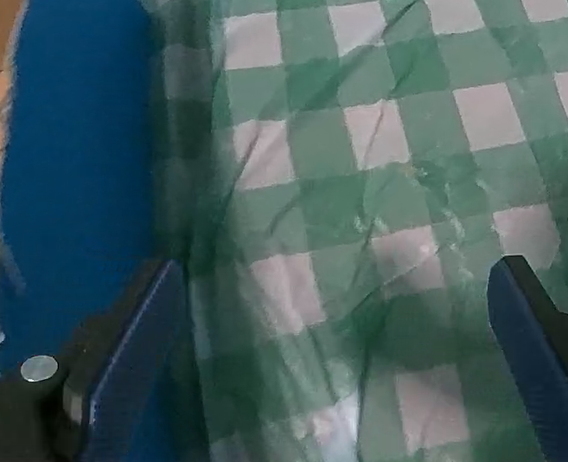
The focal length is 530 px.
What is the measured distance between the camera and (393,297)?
8.89 inches

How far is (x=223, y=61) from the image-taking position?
0.260 meters

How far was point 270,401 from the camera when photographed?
0.211 meters

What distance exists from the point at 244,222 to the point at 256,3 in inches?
4.95

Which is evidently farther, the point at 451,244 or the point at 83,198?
the point at 451,244

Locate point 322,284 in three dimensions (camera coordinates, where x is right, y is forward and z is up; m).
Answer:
(0.016, 0.228, -0.023)

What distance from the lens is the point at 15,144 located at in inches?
5.73

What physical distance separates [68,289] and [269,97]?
0.140 m

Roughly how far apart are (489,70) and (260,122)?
123 millimetres

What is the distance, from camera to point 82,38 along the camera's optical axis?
0.660ft

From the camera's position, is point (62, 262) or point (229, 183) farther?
point (229, 183)

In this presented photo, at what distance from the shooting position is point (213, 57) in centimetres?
26.2

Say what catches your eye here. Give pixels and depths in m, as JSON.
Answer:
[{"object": "blue cardboard box", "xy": [77, 74], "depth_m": 0.193}]

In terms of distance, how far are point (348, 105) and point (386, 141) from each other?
0.026m

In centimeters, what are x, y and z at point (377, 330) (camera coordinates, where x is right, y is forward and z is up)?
(3.9, 22.1, -4.3)

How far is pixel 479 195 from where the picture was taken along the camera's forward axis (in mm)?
236

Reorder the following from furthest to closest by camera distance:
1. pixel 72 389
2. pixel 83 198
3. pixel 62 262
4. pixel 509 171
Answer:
pixel 509 171
pixel 83 198
pixel 62 262
pixel 72 389

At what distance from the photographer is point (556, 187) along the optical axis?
232mm
